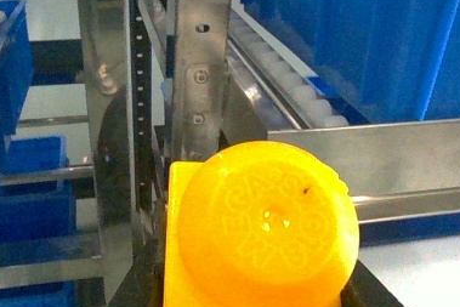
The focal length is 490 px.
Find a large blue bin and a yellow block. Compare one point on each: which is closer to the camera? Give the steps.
Large blue bin: at (422, 4), depth ~ 34.8 cm
Yellow block: at (263, 234), depth ~ 7.2 cm
Depths: 7.2 < 34.8
Closer to the camera: yellow block
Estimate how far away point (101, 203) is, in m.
0.52
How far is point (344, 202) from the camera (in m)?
0.08
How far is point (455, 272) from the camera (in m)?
0.50
